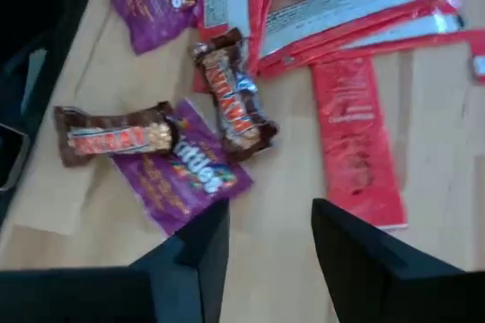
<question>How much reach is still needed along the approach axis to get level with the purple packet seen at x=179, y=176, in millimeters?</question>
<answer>91 millimeters ahead.</answer>
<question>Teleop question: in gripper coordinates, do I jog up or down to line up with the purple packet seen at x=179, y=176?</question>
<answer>You'd move down.</answer>
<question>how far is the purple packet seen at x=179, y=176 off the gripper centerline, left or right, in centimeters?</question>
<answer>I'd say 5.9 centimeters to the left.</answer>
